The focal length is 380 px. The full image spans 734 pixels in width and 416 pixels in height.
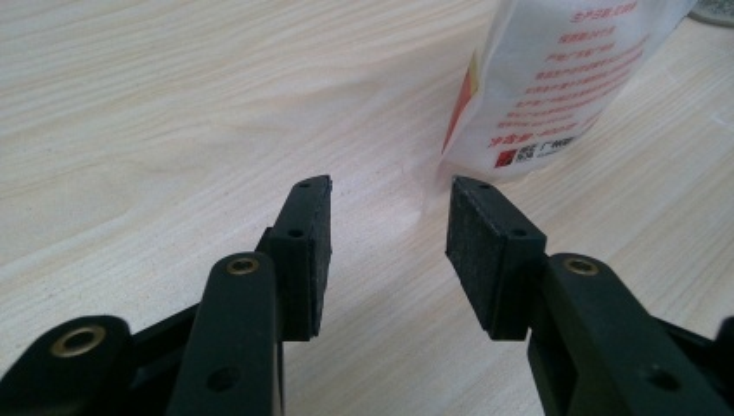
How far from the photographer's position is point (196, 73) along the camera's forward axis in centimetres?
18.4

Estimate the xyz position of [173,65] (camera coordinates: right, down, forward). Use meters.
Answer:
(-0.096, -0.071, 0.186)

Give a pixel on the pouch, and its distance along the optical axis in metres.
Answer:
(554, 77), 0.104 metres

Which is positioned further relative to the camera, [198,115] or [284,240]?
[198,115]

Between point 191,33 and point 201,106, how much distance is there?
2.10 inches

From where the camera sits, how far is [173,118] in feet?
0.56

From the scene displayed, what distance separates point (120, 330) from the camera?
5.8 cm

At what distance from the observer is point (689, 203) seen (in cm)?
17.8

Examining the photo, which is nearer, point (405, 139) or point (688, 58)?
point (405, 139)

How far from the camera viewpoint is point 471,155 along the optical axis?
0.14m

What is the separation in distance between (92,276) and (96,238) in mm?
15

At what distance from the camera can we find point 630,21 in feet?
0.33

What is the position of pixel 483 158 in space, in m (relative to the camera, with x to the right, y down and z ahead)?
(0.043, -0.018, 0.139)

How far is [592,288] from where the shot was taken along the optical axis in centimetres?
6.5

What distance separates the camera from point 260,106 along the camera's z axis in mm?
179

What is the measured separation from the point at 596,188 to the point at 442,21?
13.2cm

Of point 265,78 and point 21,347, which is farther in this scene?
point 265,78

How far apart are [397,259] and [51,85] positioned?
0.18m
